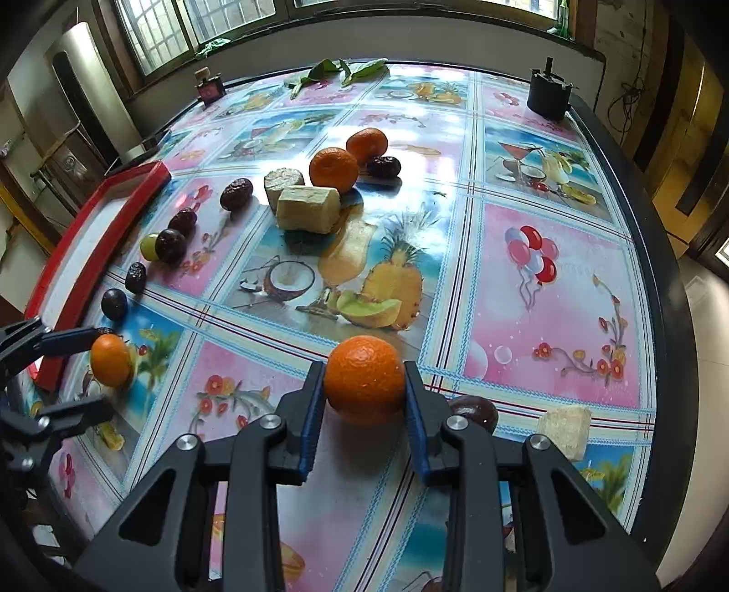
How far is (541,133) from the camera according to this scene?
0.227 meters

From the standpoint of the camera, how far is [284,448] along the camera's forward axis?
71mm

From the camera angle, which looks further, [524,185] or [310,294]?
[524,185]

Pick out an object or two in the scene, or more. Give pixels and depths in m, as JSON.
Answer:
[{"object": "dimpled orange", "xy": [365, 380], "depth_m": 0.097}, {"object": "pale chunk", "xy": [565, 431], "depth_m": 0.082}, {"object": "worktop", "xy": [570, 283], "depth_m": 0.139}]

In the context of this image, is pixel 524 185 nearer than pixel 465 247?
No

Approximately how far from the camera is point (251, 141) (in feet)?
0.892

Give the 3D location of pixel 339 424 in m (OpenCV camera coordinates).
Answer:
(-0.010, 0.058, 0.122)

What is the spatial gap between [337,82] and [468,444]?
1.592 ft

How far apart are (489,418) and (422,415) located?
3.6cm

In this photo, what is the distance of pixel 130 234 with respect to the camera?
0.230m

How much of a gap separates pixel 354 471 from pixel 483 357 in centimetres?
8.2

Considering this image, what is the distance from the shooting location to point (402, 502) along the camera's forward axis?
0.329 feet

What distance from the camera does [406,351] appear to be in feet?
0.444

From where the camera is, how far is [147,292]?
0.181 m

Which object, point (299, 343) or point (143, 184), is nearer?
point (299, 343)

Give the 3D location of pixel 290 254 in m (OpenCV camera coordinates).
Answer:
(-0.046, -0.030, 0.176)

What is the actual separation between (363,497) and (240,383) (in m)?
0.087

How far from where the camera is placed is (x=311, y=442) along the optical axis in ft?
0.255
